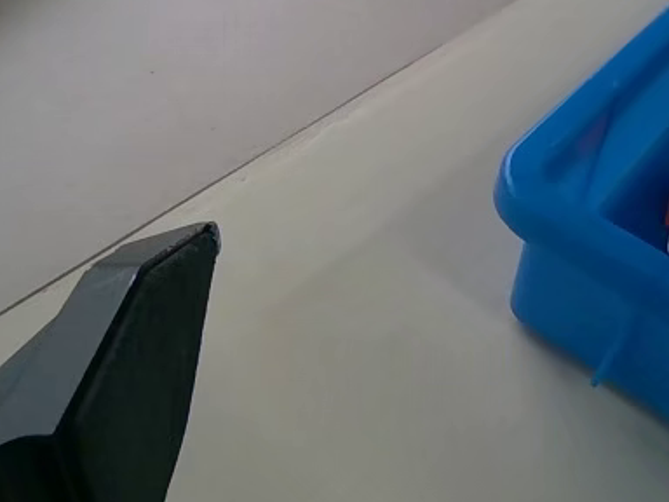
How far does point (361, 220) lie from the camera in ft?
0.761

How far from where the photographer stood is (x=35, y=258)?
21.6cm

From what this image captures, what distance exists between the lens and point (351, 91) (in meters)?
0.276

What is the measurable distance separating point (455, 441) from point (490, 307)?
4.6cm

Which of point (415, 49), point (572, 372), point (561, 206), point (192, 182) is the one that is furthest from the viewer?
point (415, 49)

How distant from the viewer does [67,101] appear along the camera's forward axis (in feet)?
0.867

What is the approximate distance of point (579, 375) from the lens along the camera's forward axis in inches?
7.62

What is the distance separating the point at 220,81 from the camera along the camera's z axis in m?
0.277

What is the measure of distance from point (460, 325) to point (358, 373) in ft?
0.115

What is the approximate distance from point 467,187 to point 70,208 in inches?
5.30

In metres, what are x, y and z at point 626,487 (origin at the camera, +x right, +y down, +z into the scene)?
(0.075, 0.061, 0.171)

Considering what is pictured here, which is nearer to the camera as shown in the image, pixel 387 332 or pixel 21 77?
pixel 387 332

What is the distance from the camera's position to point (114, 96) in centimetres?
26.7

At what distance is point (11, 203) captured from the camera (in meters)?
0.230

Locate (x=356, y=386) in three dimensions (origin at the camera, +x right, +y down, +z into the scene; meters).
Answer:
(0.006, 0.037, 0.191)

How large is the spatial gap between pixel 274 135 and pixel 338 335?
9.1 cm

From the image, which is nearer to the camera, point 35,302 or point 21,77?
point 35,302

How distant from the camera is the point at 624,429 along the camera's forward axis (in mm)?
182

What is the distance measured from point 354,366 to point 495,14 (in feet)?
0.673

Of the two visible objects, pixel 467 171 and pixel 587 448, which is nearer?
pixel 587 448

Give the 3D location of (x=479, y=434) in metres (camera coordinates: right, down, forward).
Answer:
(0.039, 0.049, 0.181)

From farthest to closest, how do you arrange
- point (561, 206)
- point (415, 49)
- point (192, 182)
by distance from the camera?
point (415, 49) → point (192, 182) → point (561, 206)

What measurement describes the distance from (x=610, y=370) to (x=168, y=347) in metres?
0.144
